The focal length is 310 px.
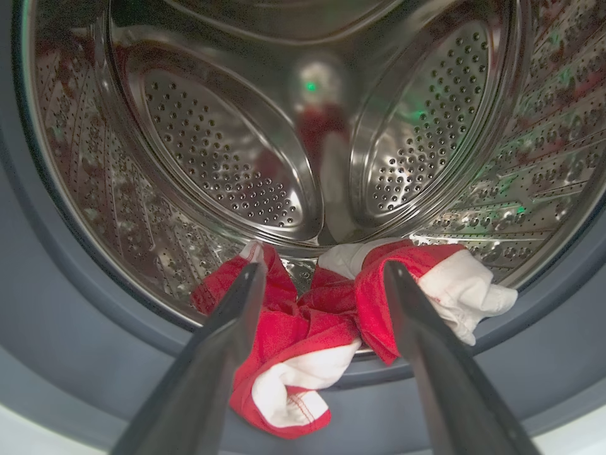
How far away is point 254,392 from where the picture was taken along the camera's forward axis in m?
0.180

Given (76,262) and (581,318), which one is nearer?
(581,318)

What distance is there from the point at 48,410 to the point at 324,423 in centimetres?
14.7

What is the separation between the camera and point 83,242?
0.206m

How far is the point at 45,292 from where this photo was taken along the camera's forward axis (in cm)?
16.2

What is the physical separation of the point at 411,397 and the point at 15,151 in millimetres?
274

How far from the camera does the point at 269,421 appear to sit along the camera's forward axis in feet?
0.587

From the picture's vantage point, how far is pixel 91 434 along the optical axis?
147 millimetres

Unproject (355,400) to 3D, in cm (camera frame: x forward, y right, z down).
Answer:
(20.3, 3.6, 12.0)

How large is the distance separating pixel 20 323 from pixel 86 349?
35 millimetres

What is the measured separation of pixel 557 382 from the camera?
0.146m

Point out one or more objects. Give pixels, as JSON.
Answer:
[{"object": "steel drum", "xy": [222, 157]}, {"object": "clothes", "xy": [305, 328]}]

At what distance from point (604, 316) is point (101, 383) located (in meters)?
0.261

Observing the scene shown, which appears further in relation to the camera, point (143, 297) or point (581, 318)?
point (143, 297)

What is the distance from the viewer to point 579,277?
15.1 cm

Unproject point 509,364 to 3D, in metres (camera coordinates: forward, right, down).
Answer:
(0.171, 0.126, 0.084)

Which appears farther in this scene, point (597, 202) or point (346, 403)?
point (346, 403)

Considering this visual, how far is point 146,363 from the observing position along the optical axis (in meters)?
0.187
